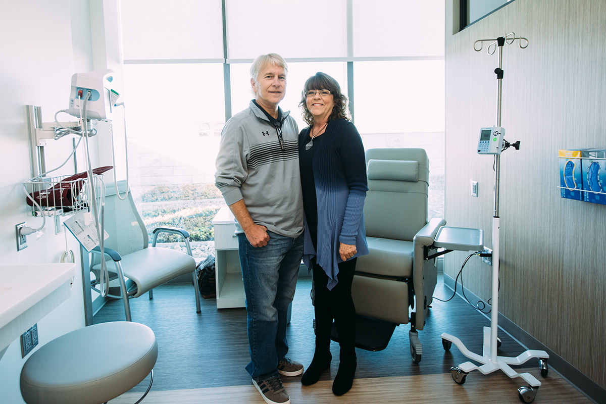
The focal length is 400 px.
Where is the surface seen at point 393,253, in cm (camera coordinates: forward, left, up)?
(228, -51, -29)

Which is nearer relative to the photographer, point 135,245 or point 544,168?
point 544,168

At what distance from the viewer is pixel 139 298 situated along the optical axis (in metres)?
3.20

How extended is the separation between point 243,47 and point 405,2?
55.1 inches

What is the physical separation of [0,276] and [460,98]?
2853mm

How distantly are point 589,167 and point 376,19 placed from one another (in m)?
2.22

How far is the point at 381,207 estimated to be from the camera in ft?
8.89

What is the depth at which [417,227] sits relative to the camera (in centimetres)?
259

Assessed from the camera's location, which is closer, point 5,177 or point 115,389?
point 115,389

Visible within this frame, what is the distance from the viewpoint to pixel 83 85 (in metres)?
1.63

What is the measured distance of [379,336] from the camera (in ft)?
7.29

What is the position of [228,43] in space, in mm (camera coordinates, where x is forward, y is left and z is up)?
(3301, 616, 1300)

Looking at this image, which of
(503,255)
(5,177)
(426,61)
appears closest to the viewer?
(5,177)

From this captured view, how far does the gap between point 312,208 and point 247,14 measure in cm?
218

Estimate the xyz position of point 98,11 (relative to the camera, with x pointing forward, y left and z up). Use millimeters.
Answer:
(3000, 1528, 1423)

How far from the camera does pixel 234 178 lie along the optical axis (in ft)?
5.66

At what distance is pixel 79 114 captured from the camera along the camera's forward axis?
5.38 feet

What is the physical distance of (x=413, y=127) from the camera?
350cm

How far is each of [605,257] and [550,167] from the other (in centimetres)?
52

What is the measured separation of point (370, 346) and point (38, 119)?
1.92m

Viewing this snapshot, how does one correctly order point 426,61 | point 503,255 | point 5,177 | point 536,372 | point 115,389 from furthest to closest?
point 426,61, point 503,255, point 536,372, point 5,177, point 115,389

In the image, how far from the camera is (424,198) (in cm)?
262

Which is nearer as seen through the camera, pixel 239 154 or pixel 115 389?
pixel 115 389
